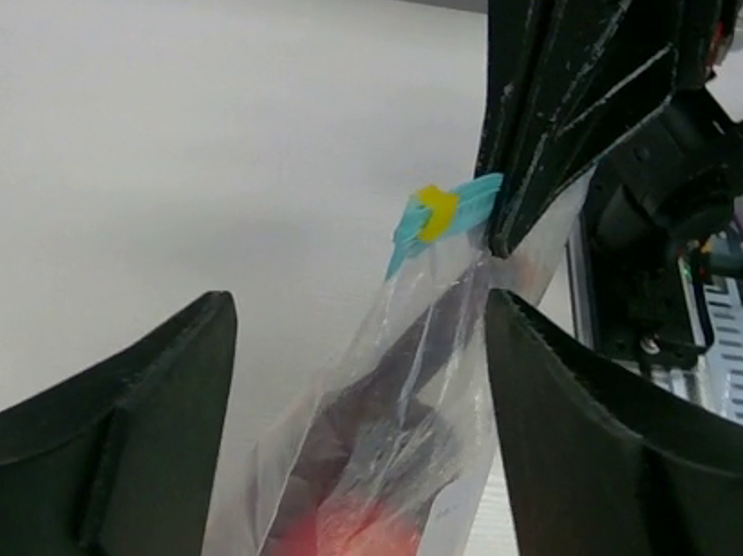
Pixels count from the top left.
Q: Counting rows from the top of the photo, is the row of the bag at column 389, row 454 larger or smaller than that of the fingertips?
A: larger
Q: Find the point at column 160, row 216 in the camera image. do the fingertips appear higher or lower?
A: lower
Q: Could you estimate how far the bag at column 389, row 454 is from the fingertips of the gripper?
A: 90 millimetres
